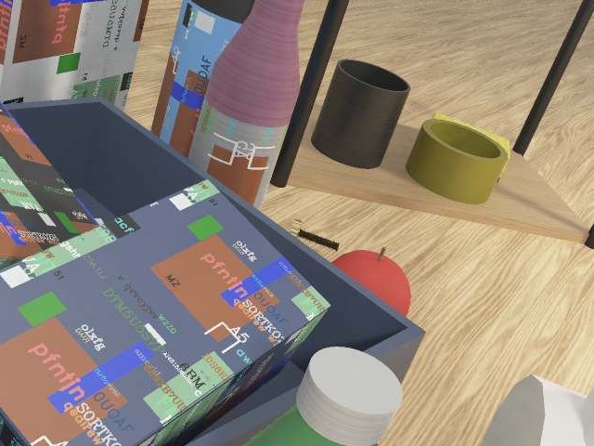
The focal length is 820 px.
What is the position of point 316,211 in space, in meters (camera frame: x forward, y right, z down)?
(0.719, 0.017, -0.010)

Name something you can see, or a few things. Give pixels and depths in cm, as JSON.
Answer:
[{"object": "bolt", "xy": [312, 236], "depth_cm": 65.2}, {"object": "mug", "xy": [359, 113], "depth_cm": 77.6}]

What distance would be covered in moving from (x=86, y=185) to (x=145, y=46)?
0.379 metres

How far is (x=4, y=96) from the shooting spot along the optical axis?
0.557m

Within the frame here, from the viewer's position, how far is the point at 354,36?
1302mm

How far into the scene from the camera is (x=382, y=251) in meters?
0.544

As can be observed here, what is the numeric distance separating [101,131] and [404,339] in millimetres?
282

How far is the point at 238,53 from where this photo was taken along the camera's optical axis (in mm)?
524

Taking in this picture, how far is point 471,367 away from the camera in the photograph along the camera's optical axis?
1.905ft

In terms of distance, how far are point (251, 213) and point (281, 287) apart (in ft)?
0.400

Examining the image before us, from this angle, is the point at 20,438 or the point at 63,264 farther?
the point at 63,264

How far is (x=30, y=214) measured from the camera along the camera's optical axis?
0.397 metres

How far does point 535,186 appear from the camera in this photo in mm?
919

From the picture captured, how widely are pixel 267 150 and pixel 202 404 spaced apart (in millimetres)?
236

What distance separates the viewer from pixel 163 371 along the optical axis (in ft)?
1.116

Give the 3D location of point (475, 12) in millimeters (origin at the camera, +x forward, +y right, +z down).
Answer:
(1840, 402, -473)

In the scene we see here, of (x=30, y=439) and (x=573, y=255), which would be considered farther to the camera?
(x=573, y=255)

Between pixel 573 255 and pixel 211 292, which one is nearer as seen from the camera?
pixel 211 292
